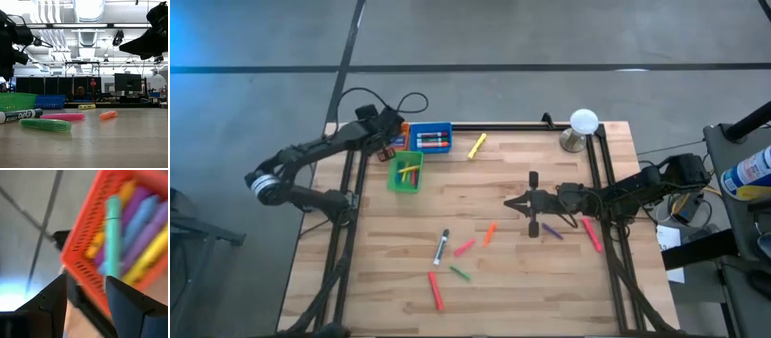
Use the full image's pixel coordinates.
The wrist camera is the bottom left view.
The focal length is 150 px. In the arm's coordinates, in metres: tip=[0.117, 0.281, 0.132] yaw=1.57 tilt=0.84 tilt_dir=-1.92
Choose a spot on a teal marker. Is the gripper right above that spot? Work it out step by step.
Teal marker: pixel (112, 235)
Going straight down, the gripper lands at: (147, 265)
Gap right in the picture ≈ -0.031 m
Gap up in the picture ≈ 0.036 m
Picture right, in the arm's axes = (cos(yaw), sin(yaw)) = (cos(1.57), sin(1.57)) = (0.001, 1.000)
Picture up, in the arm's axes = (-sin(yaw), cos(yaw)) = (-1.000, 0.001)
Move = gap right * picture right + gap up * picture up = -0.031 * (0.001, 1.000) + 0.036 * (-1.000, 0.001) = (-0.036, -0.031) m
New position = tip + move = (0.117, 0.281) + (-0.036, -0.031) = (0.081, 0.250) m
Length of the move = sqrt((-0.036)^2 + (-0.031)^2) = 0.048 m
Lined up (within 0.02 m)? 0.048 >= 0.02, so no
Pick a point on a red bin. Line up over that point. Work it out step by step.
Red bin: pixel (147, 230)
Going straight down, the gripper lands at: (147, 265)
Gap right in the picture ≈ 0.000 m
Gap up in the picture ≈ 0.042 m
Picture right, in the arm's axes = (cos(yaw), sin(yaw)) = (cos(1.57), sin(1.57)) = (0.001, 1.000)
Picture up, in the arm's axes = (-sin(yaw), cos(yaw)) = (-1.000, 0.001)
Move = gap right * picture right + gap up * picture up = 0.000 * (0.001, 1.000) + 0.042 * (-1.000, 0.001) = (-0.042, 0.000) m
New position = tip + move = (0.117, 0.281) + (-0.042, 0.000) = (0.075, 0.281) m
Length of the move = sqrt((-0.042)^2 + 0.000^2) = 0.042 m
Lined up to begin with (within 0.02 m)? 0.042 >= 0.02, so no
